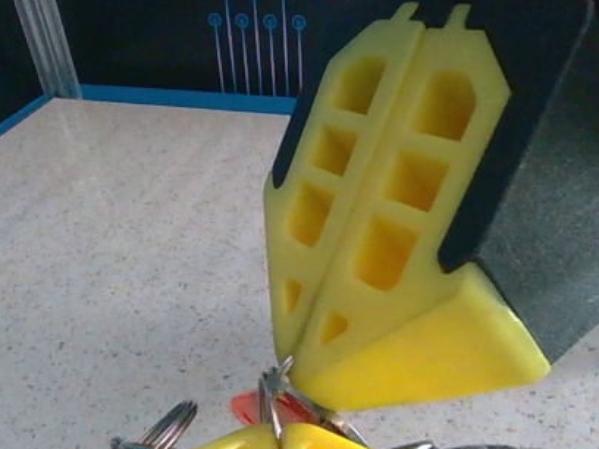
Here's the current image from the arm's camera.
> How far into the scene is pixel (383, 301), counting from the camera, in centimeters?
about 8.4cm
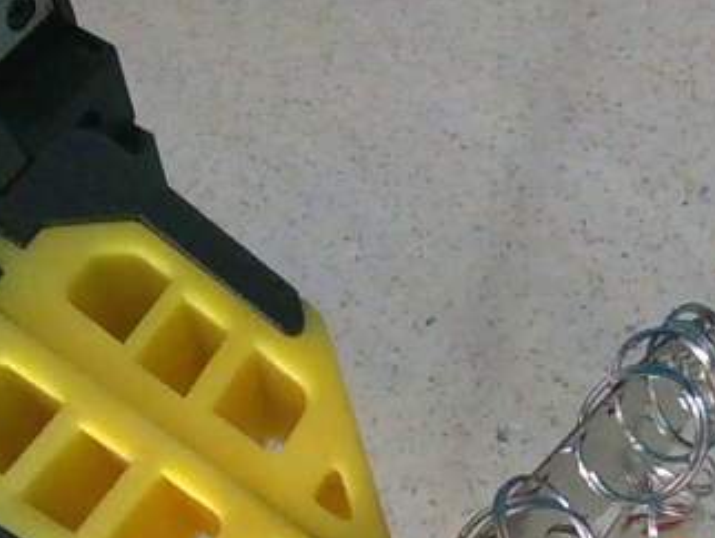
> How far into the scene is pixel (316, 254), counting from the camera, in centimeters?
about 42.0cm
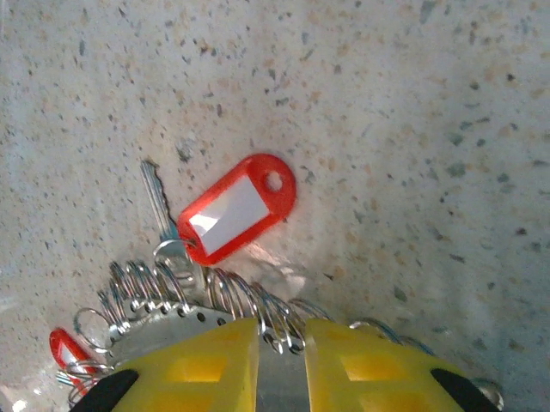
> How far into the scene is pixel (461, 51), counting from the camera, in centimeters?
about 7.1cm
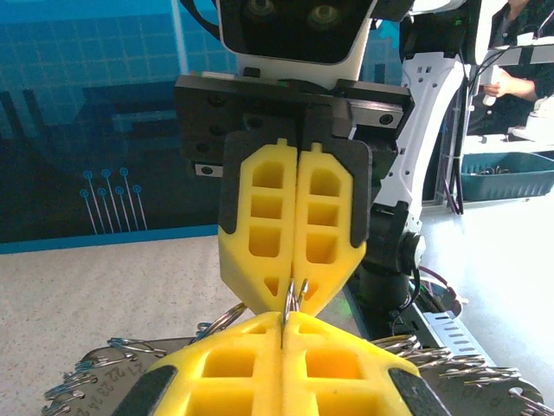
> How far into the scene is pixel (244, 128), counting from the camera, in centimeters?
about 13.3cm
